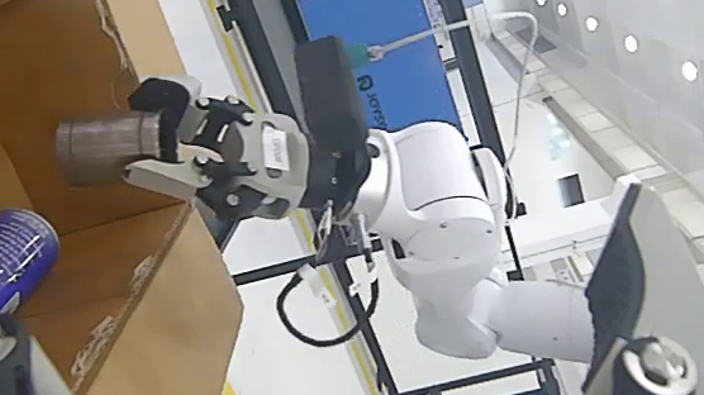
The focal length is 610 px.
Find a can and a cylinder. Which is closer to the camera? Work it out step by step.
Can: at (9, 255), depth ≈ 45.1 cm
Cylinder: at (94, 148), depth ≈ 40.0 cm
Depths: 40.0 < 45.1
Closer: cylinder
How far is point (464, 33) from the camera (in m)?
1.059
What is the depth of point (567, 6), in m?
6.454
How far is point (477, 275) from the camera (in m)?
0.534
